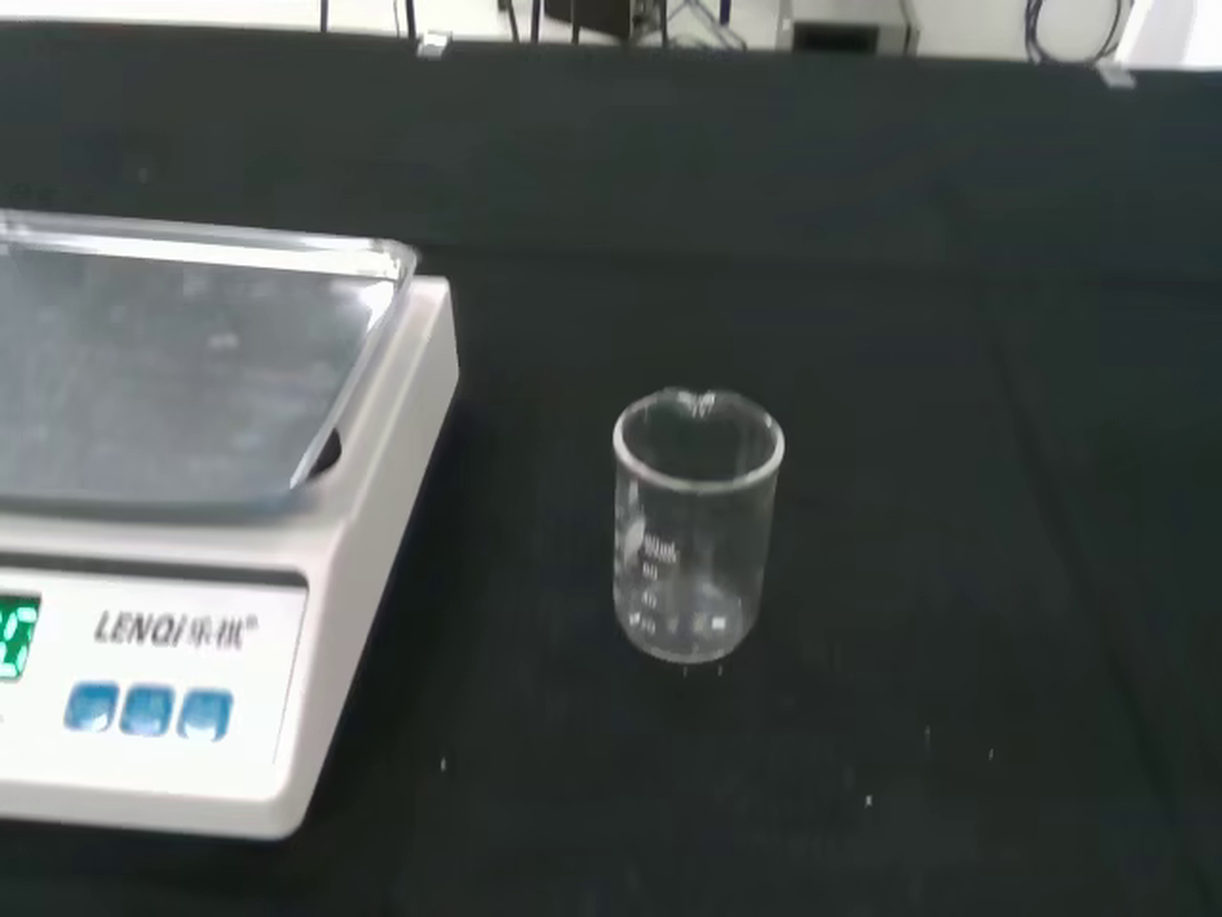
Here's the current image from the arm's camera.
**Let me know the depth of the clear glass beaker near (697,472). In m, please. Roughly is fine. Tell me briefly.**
Approximately 0.39 meters.

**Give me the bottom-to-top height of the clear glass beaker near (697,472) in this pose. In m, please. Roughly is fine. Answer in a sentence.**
Its top is 0.07 meters up.

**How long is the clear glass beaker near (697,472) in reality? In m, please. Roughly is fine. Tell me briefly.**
around 0.09 meters

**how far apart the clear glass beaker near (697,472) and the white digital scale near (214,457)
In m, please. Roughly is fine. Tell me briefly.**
About 0.15 meters, straight-line.

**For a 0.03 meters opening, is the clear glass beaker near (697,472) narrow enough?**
No.

